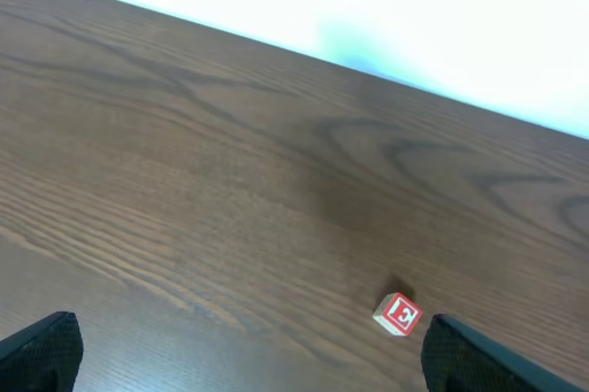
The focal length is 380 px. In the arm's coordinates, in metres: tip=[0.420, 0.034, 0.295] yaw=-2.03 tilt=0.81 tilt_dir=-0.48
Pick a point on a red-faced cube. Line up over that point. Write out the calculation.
Red-faced cube: at (398, 314)
Where the gripper would land: (239, 337)
Error right in the picture ~ 0.153 m
Error up in the picture ~ 0.023 m
Picture right, in the arm's axes = (cos(yaw), sin(yaw)) = (cos(-2.03), sin(-2.03)) = (-0.443, -0.896)
Picture up, in the arm's axes = (-sin(yaw), cos(yaw)) = (0.896, -0.443)
Move = error right * picture right + error up * picture up = 0.153 * (-0.443, -0.896) + 0.023 * (0.896, -0.443) = (-0.047, -0.147) m
Goal = tip + move = (0.420, 0.034) + (-0.047, -0.147) = (0.373, -0.113) m
Length of the move = sqrt((-0.047)**2 + (-0.147)**2) = 0.154 m
Already lined up (within 0.02 m)? 0.154 >= 0.02, so no
